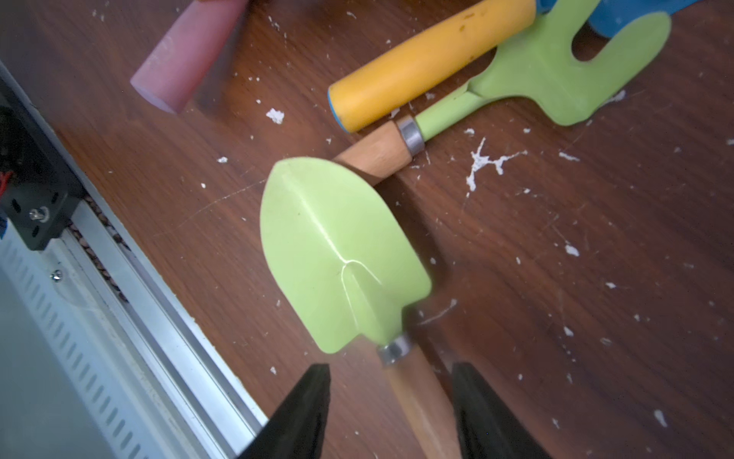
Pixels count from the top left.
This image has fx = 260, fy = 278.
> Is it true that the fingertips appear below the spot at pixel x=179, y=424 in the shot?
No.
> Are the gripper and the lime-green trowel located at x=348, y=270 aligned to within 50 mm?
Yes.
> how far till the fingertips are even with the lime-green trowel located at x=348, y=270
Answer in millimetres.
45
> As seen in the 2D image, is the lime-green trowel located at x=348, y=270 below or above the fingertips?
Above.
